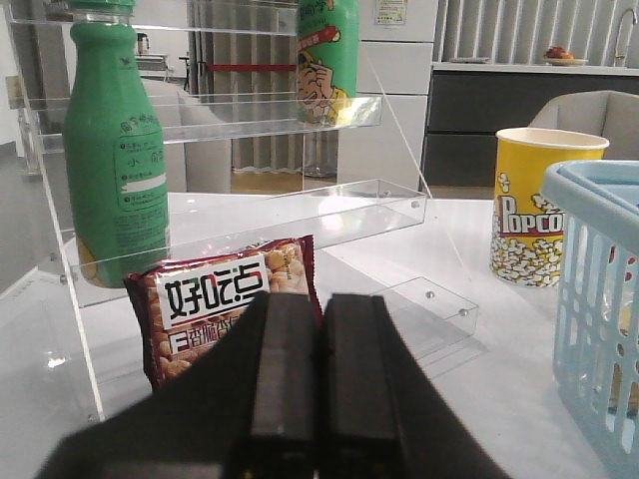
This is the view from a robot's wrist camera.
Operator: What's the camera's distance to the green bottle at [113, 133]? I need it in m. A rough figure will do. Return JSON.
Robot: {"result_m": 0.32}
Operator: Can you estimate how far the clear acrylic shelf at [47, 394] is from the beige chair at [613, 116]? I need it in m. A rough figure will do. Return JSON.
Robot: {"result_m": 1.70}
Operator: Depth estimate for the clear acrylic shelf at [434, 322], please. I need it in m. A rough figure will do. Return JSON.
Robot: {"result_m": 0.51}
